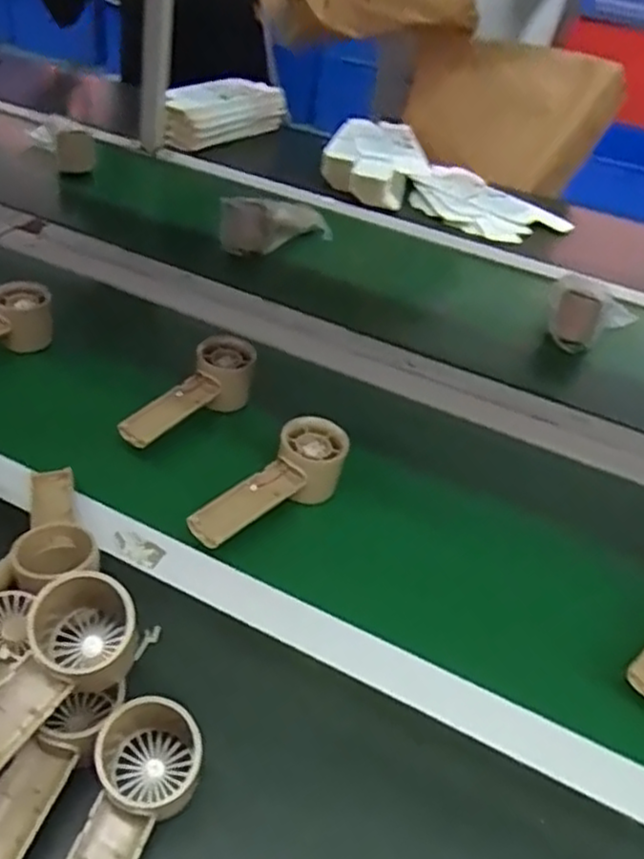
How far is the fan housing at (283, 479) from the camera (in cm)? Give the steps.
Opposite edges: (210, 549), (339, 425)
Actual size: about 15.0 cm
Size in the image = sqrt((339 - 210)^2 + (549 - 425)^2) = 179 px
Focal length: about 710 px
Depth = focal length * actual size / size in the image = 710 * 15.0 / 179 = 59.5 cm
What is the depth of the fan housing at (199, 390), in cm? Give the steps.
Opposite edges: (139, 449), (248, 341)
Actual size: about 14.6 cm
Size in the image = sqrt((248 - 139)^2 + (449 - 341)^2) = 153 px
Depth = focal length * actual size / size in the image = 710 * 14.6 / 153 = 67.8 cm
